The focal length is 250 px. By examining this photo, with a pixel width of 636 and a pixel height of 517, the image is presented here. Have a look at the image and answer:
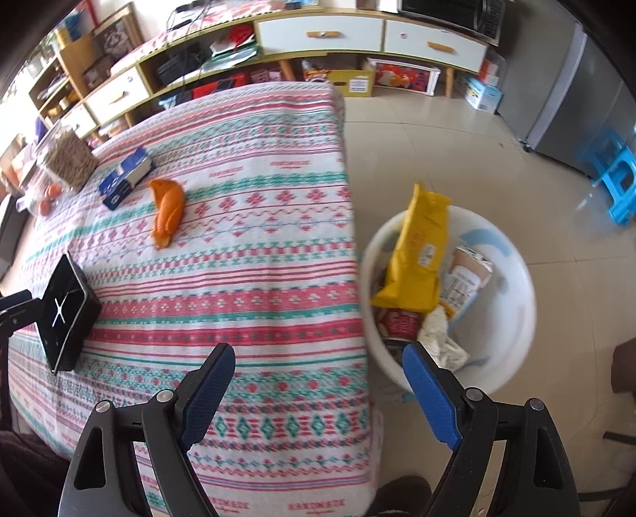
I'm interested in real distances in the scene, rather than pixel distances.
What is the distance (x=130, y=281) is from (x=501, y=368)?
1.203 feet

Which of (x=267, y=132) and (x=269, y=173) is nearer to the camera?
(x=269, y=173)

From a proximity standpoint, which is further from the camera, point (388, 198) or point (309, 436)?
point (388, 198)

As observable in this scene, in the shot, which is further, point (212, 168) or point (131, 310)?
point (212, 168)

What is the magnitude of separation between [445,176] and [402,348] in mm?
625

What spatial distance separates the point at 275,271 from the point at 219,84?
104.0 centimetres

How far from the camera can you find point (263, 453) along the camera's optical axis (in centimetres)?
13.6

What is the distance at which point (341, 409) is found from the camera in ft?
0.493

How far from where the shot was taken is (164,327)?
0.172m

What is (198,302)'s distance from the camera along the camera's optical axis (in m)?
0.180

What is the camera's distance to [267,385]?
15.6 centimetres

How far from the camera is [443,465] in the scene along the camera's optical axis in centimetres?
36.2

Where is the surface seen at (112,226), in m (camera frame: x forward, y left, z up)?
(0.222, 0.262, 0.068)

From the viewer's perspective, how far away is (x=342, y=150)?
24.5 centimetres

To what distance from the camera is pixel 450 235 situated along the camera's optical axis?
242 millimetres

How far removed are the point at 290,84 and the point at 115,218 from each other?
0.334 m

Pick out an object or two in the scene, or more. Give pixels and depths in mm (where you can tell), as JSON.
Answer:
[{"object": "tray", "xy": [66, 313]}, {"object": "wrapper", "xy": [167, 210], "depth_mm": 198}, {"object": "white bin", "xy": [512, 278], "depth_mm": 201}, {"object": "fridge", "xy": [564, 92]}, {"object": "blue stool", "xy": [620, 179]}, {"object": "yellow bag", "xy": [421, 259], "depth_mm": 213}]

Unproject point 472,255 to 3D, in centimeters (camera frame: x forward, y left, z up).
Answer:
(22.5, -16.3, 2.6)
